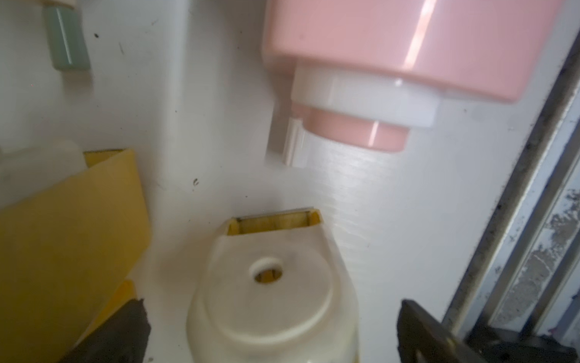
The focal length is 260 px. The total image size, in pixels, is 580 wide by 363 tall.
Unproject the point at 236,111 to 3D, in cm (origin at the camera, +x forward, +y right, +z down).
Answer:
(11.6, -2.5, -3.1)

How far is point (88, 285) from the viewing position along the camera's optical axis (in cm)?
8.6

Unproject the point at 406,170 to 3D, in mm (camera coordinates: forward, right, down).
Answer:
(134, 58, -6)

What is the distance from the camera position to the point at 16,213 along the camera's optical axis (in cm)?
6.1

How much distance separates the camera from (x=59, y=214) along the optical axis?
0.242ft

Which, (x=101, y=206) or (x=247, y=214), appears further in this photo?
(x=247, y=214)

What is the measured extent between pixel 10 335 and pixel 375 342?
0.172 metres

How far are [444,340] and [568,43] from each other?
13.8 centimetres

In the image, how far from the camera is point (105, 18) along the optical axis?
3.92 inches

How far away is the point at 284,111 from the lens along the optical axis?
11.8 cm

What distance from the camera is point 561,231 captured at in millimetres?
151

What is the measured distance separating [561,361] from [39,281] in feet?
0.848

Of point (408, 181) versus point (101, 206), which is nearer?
point (101, 206)

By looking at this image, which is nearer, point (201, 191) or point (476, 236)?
point (201, 191)

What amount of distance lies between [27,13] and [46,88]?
28 millimetres

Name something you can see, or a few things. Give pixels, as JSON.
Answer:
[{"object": "cream-and-yellow sharpener", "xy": [271, 313]}]

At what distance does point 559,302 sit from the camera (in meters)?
0.165

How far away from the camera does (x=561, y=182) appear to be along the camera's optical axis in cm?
14.3
